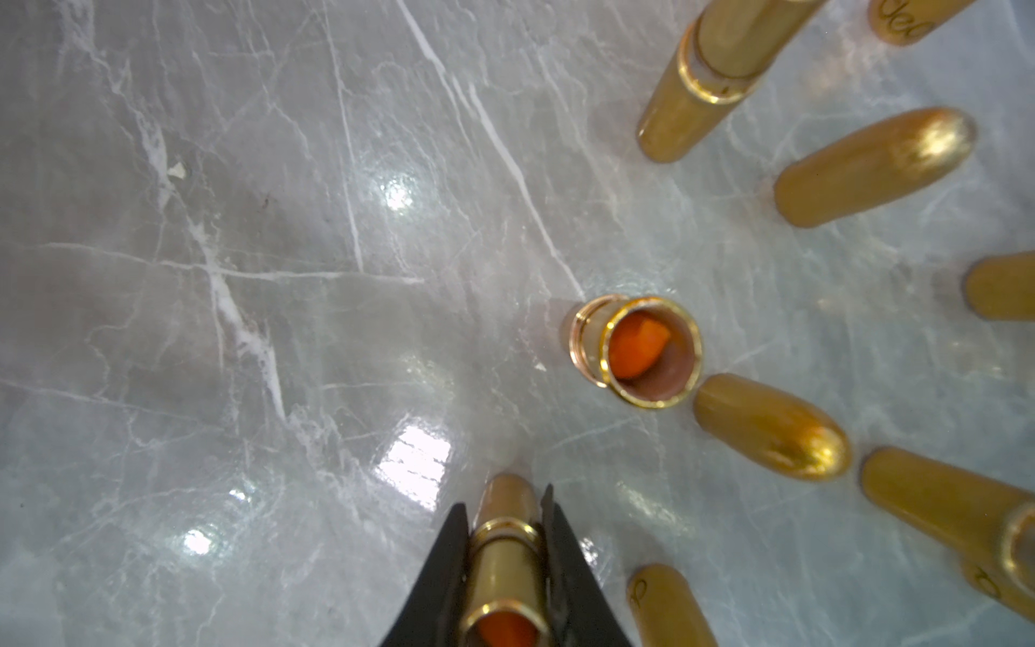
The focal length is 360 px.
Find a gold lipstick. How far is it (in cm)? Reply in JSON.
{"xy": [738, 34], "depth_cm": 6.6}
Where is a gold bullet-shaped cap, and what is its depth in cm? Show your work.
Pixel: (767, 423)
Edge pixels: (757, 462), (790, 394)
Apparent size = sqrt((790 - 757)**2 + (462 - 394)**2) = 76 px
Actual size ~ 1.7 cm
Depth = focal length * actual size / apparent size = 360 * 1.7 / 76 = 8.1 cm
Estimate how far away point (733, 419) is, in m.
0.09
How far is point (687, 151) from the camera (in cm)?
10.7
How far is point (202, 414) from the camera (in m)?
0.12
